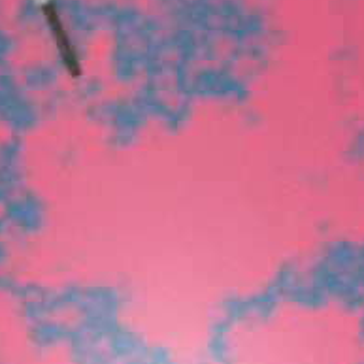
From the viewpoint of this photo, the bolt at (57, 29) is 0.343m away.
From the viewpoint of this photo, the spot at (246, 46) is 0.366m away.
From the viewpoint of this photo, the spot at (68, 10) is 0.347m away.
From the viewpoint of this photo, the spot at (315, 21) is 0.365m away.
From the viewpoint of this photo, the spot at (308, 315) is 0.440m away.
